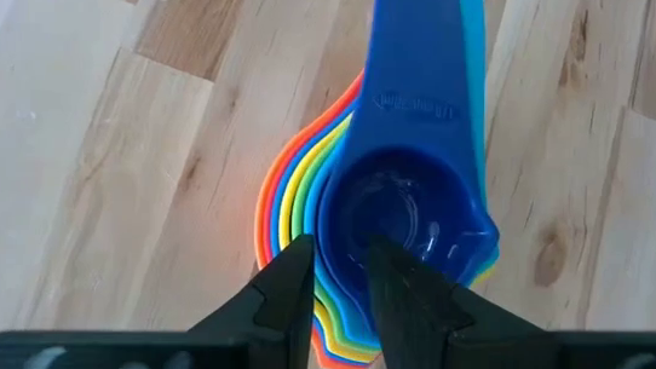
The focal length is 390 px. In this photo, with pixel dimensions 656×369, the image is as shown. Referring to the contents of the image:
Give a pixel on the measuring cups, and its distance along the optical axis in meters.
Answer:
(318, 217), 0.117 meters

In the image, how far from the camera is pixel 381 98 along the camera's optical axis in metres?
0.123

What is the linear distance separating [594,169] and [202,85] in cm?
22.0

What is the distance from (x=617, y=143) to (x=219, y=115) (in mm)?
227

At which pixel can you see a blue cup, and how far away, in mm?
(404,206), 136 mm

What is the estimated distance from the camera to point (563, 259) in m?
0.222

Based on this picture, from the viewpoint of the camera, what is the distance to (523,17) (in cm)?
22.5

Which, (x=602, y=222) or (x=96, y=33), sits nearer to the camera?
(x=96, y=33)

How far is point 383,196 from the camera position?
5.27 inches

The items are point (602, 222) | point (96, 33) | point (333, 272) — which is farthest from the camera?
point (602, 222)

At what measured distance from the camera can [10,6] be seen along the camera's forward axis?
160 millimetres

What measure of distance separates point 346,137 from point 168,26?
113 millimetres

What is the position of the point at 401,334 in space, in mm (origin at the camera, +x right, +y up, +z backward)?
(14, -30, -78)

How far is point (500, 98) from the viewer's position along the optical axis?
8.57 inches

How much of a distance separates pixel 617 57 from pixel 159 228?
274 mm

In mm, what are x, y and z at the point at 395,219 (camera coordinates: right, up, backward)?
(23, -12, -135)

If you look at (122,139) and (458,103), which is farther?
(122,139)

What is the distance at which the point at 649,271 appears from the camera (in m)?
0.236

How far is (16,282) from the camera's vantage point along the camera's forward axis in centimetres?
15.5
